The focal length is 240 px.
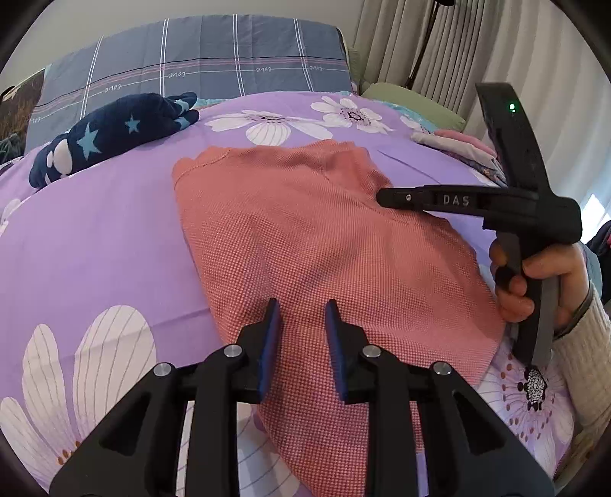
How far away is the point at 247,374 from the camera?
6.8 centimetres

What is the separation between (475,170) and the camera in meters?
0.344

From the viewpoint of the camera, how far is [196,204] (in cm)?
14.9

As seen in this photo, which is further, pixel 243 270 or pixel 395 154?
pixel 395 154

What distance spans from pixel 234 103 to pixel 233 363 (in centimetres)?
59.8

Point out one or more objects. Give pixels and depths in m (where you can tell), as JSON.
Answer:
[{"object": "salmon knit garment", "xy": [306, 237], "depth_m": 0.149}, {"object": "navy star-print garment", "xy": [111, 134]}, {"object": "grey plaid pillow", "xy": [199, 57]}]

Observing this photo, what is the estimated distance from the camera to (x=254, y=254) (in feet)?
0.424

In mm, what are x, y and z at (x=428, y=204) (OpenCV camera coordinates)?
(98, -34, 164)

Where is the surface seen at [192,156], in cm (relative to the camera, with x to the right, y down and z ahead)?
(-12.2, -10.0, 22.5)

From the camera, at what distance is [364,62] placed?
113.0cm

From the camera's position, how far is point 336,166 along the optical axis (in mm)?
223

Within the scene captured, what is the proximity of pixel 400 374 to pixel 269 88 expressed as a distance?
1022mm

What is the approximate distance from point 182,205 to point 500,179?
1.619ft

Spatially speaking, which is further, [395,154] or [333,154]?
[395,154]

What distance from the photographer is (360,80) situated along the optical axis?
1.137 m

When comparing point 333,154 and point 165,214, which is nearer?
point 165,214

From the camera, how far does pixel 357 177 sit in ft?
0.698

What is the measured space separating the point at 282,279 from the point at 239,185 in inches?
3.30
